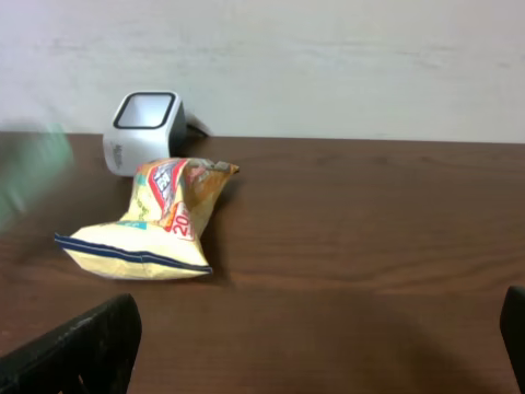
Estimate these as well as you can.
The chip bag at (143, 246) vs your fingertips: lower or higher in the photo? Higher.
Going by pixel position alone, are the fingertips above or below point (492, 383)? Above.
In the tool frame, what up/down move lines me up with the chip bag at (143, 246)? Down 0.087 m.
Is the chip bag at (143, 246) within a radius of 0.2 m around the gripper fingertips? No.
